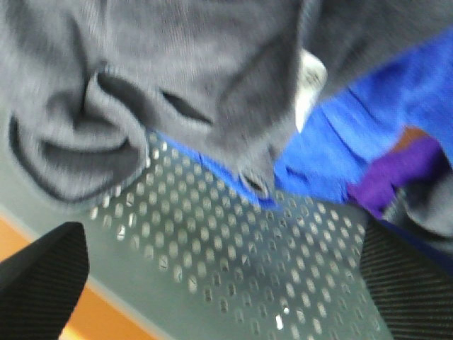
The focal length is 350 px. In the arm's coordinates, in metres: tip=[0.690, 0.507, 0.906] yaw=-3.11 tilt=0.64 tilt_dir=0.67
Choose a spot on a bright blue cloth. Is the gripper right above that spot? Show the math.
Bright blue cloth: pixel (354, 142)
Going straight down, the gripper lands at: (321, 106)
Offset right in the picture ≈ 0.021 m
Offset up in the picture ≈ -0.018 m
Picture right, in the arm's axes = (cos(yaw), sin(yaw)) = (cos(-3.11), sin(-3.11)) = (-1.000, -0.032)
Picture up, in the arm's axes = (-sin(yaw), cos(yaw)) = (0.032, -1.000)
Move = offset right * picture right + offset up * picture up = 0.021 * (-1.000, -0.032) + (-0.018) * (0.032, -1.000) = (-0.022, 0.017) m
Goal = tip + move = (0.690, 0.507) + (-0.022, 0.017) = (0.668, 0.524) m
Length of the move = sqrt((-0.022)^2 + 0.017^2) = 0.028 m
Lined up (within 0.02 m)? 0.028 >= 0.02, so no
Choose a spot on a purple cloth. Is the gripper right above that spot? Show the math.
Purple cloth: pixel (396, 173)
Going straight down, the gripper lands at: (321, 106)
Offset right in the picture ≈ 0.050 m
Offset up in the picture ≈ -0.054 m
Picture right, in the arm's axes = (cos(yaw), sin(yaw)) = (cos(-3.11), sin(-3.11)) = (-1.000, -0.032)
Picture up, in the arm's axes = (-sin(yaw), cos(yaw)) = (0.032, -1.000)
Move = offset right * picture right + offset up * picture up = 0.050 * (-1.000, -0.032) + (-0.054) * (0.032, -1.000) = (-0.052, 0.052) m
Goal = tip + move = (0.690, 0.507) + (-0.052, 0.052) = (0.638, 0.559) m
Length of the move = sqrt((-0.052)^2 + 0.052^2) = 0.074 m
Lined up (within 0.02 m)? 0.074 >= 0.02, so no
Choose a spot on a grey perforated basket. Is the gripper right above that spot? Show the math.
Grey perforated basket: pixel (233, 248)
Going straight down, the gripper lands at: (321, 106)
Offset right in the picture ≈ -0.022 m
Offset up in the picture ≈ -0.086 m
Picture right, in the arm's axes = (cos(yaw), sin(yaw)) = (cos(-3.11), sin(-3.11)) = (-1.000, -0.032)
Picture up, in the arm's axes = (-sin(yaw), cos(yaw)) = (0.032, -1.000)
Move = offset right * picture right + offset up * picture up = -0.022 * (-1.000, -0.032) + (-0.086) * (0.032, -1.000) = (0.019, 0.087) m
Goal = tip + move = (0.690, 0.507) + (0.019, 0.087) = (0.709, 0.594) m
Length of the move = sqrt(0.019^2 + 0.087^2) = 0.089 m
Lined up (within 0.02 m)? 0.089 >= 0.02, so no
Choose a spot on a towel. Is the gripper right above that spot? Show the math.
Towel: pixel (178, 78)
Going straight down, the gripper lands at: (321, 106)
Offset right in the picture ≈ -0.078 m
Offset up in the picture ≈ 0.002 m
Picture right, in the arm's axes = (cos(yaw), sin(yaw)) = (cos(-3.11), sin(-3.11)) = (-1.000, -0.032)
Picture up, in the arm's axes = (-sin(yaw), cos(yaw)) = (0.032, -1.000)
Move = offset right * picture right + offset up * picture up = -0.078 * (-1.000, -0.032) + 0.002 * (0.032, -1.000) = (0.078, 0.000) m
Goal = tip + move = (0.690, 0.507) + (0.078, 0.000) = (0.768, 0.507) m
Length of the move = sqrt(0.078^2 + 0.000^2) = 0.078 m
Lined up (within 0.02 m)? 0.078 >= 0.02, so no
